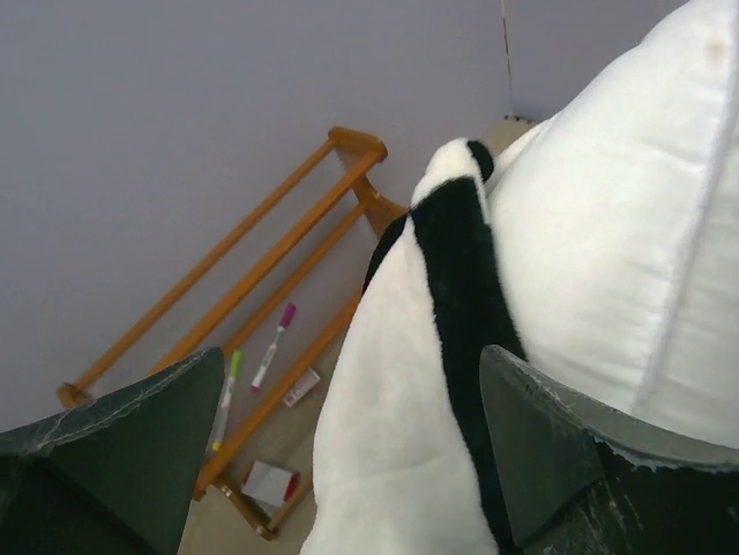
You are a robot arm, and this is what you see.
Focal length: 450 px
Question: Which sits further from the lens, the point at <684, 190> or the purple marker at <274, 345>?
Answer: the purple marker at <274, 345>

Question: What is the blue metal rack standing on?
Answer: The rack is brown and looks wooden, not blue metal, and it stands on a beige floor.

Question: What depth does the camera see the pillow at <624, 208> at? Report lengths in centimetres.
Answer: 16.9 cm

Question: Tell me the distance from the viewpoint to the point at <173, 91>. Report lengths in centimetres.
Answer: 51.3 cm

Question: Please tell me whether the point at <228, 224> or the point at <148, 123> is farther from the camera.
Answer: the point at <228, 224>

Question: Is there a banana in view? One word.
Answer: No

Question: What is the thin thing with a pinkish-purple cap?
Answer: It is a marker.

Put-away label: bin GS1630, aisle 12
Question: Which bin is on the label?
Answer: The label says bin GS1630.

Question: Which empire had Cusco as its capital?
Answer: The Inca Empire

